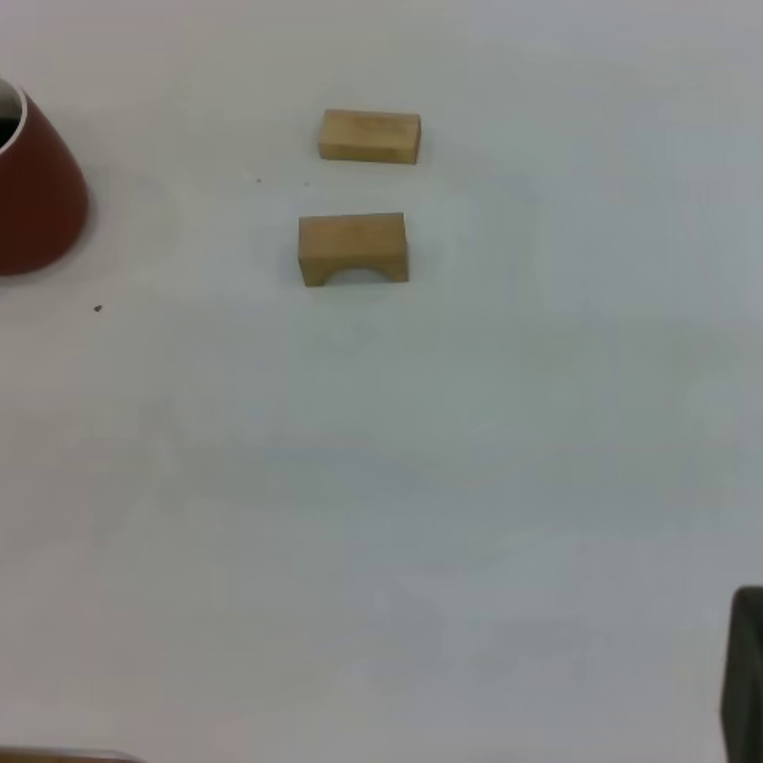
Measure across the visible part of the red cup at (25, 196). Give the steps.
Real size ≈ 10.1 cm
Edges: (25, 92), (25, 274)
Size in pixels = 274 - 92 = 182 px
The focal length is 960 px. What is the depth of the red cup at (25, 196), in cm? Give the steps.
Depth = focal length * real size / size in pixels = 960 * 10.1 / 182 = 53.3 cm
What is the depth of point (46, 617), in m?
0.47
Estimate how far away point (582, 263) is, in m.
0.58
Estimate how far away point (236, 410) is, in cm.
52.6
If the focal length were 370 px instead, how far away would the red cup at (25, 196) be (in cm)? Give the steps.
Depth = focal length * real size / size in pixels = 370 * 10.1 / 182 = 20.5 cm
